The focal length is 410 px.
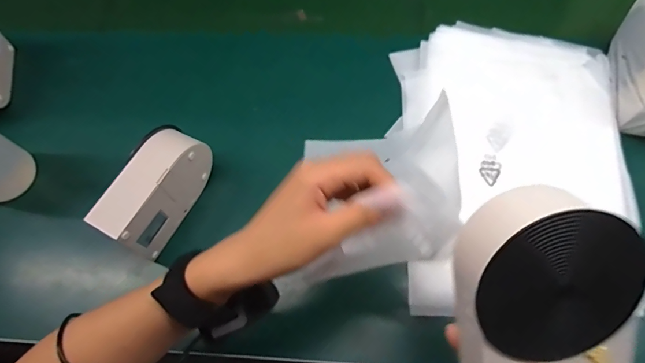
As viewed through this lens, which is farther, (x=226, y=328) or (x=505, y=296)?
(x=226, y=328)

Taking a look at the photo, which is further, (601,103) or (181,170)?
(601,103)

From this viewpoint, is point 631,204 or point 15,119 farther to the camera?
point 15,119

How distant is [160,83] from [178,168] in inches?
7.67

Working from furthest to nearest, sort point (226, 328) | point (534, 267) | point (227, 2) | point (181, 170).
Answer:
1. point (227, 2)
2. point (181, 170)
3. point (226, 328)
4. point (534, 267)

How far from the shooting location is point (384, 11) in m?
0.629

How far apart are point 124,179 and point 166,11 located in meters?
0.400

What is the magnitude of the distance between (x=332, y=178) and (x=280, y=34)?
15.75 inches

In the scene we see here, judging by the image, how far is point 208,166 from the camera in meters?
0.489

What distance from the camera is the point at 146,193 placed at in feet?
1.315

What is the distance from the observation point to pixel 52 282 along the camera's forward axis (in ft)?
1.809

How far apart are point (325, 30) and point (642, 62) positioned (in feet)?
1.319

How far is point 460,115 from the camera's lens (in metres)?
0.511

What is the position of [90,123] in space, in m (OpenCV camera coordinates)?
(-0.313, -0.078, 0.552)

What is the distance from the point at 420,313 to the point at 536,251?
23.4cm

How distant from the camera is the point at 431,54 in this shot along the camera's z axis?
0.554m

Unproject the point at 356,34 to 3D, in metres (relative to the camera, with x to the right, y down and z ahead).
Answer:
(0.051, -0.221, 0.618)

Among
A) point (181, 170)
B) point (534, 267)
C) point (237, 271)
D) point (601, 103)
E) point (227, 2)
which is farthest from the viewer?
point (227, 2)

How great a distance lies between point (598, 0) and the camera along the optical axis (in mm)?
646

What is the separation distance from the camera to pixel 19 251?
20.92 inches

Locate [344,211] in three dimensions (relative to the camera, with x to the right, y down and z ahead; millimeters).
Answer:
(14, 20, 271)

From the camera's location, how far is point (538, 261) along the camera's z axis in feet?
0.740

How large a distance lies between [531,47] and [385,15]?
0.213 m
